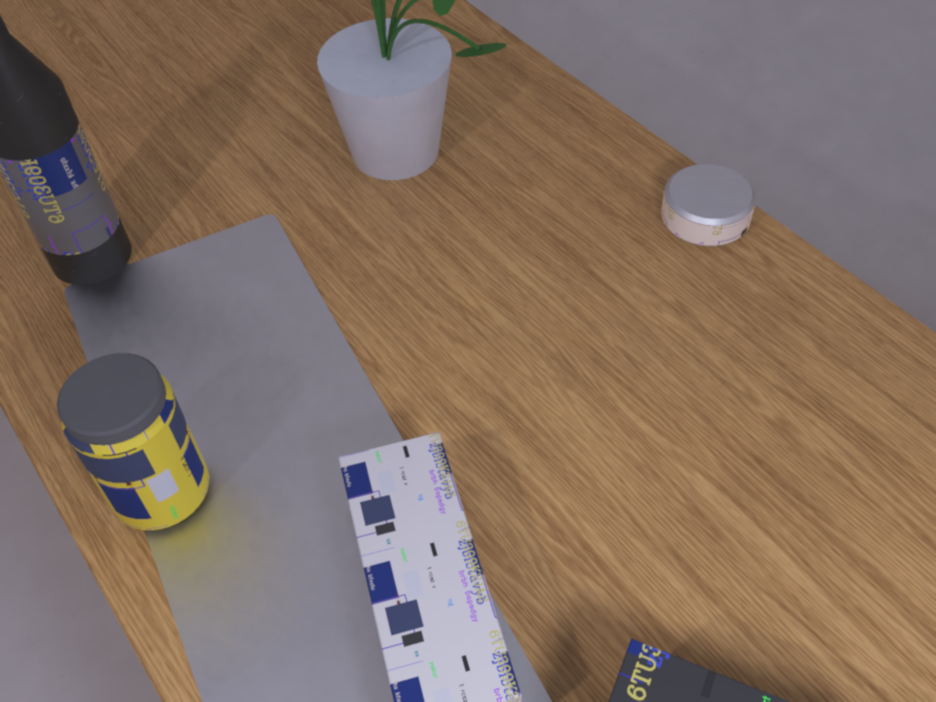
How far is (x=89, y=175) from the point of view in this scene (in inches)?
33.38

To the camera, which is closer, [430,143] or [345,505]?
[345,505]

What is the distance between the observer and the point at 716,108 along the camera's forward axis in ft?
7.115

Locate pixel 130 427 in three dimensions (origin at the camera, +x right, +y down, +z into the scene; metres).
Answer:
(-0.226, 0.051, 0.652)

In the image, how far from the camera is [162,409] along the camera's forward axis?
0.674 metres

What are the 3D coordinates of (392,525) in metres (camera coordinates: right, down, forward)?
(-0.052, 0.119, 0.666)

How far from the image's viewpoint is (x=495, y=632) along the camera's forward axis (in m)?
0.616

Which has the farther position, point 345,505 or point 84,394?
point 345,505

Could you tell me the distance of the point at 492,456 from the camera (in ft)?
2.568

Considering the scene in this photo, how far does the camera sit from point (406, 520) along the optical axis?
0.668 meters

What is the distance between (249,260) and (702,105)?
59.80 inches

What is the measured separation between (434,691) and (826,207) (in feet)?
5.350

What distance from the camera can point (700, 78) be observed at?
7.348ft

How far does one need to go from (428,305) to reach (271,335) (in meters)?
0.143

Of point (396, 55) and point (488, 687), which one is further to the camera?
point (396, 55)

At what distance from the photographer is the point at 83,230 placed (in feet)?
2.854

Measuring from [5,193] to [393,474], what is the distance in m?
0.584
